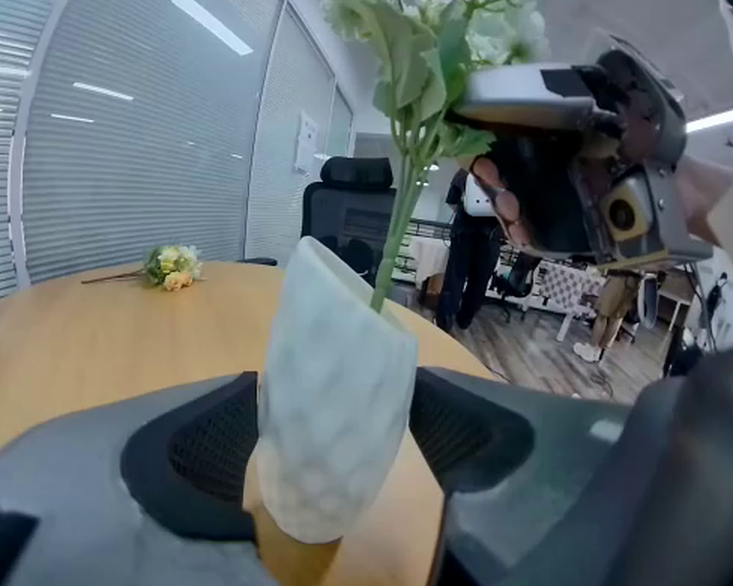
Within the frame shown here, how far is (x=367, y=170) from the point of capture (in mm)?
964

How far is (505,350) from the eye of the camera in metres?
1.939

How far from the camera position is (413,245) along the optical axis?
2.430 metres

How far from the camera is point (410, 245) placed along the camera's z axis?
8.103 ft

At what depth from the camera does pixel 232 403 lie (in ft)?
0.212

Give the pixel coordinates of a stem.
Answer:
(394,236)

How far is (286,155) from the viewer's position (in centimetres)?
137.7

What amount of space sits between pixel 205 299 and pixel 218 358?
0.709 feet

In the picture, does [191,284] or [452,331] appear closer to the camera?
[191,284]

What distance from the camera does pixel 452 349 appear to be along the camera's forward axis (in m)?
0.428

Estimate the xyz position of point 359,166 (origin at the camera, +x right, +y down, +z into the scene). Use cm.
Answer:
(-2.1, -59.9, 97.0)

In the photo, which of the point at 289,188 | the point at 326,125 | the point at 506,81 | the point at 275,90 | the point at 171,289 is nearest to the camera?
the point at 506,81

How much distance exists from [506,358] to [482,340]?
31.1cm

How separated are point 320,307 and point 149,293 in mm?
545

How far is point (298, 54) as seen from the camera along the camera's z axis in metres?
1.065

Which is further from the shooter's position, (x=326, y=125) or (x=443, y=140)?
(x=326, y=125)

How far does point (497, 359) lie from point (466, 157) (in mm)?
2064

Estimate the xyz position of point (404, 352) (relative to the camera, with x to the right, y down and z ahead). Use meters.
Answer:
(0.013, 0.021, 0.079)
